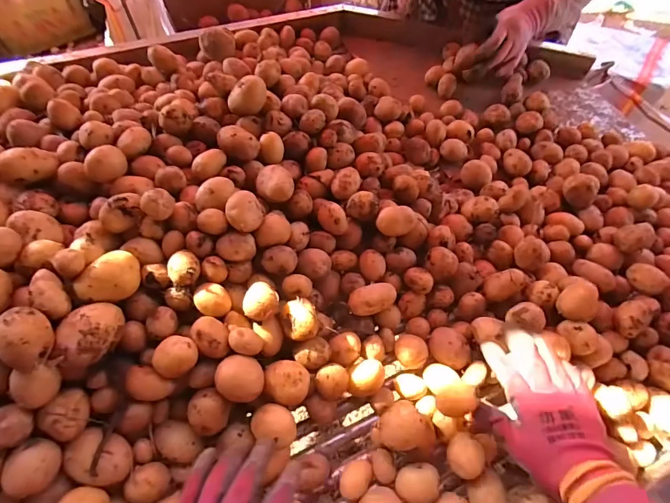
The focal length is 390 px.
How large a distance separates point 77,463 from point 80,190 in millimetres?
307

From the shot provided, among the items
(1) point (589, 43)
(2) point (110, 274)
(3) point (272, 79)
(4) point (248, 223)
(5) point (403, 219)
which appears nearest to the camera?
(2) point (110, 274)

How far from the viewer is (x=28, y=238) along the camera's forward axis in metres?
0.419

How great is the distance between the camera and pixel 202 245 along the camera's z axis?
44.7cm

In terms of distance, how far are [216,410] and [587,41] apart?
58.97 inches

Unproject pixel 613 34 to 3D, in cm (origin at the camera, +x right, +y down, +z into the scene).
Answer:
(90.9, -70.5, 125.4)

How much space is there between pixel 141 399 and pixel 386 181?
1.416 feet

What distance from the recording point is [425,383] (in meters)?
0.481

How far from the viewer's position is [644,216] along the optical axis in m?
0.619

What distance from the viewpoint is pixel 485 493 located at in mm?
417

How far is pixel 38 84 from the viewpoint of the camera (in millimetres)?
577

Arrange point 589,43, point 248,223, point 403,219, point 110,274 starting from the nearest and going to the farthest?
point 110,274
point 248,223
point 403,219
point 589,43

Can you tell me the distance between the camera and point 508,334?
0.450 m

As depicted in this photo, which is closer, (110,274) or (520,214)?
(110,274)

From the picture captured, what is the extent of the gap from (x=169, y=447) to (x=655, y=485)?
0.523 metres

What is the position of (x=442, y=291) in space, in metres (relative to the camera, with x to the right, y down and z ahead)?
(0.149, 0.055, 0.532)

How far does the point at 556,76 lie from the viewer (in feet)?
2.721

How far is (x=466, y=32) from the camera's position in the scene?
0.867 meters

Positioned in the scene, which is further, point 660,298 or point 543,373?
point 660,298

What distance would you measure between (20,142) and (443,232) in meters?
0.597

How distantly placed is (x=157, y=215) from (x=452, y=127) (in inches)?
20.58

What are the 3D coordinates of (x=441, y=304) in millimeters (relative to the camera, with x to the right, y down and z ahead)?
(145, 72, 526)
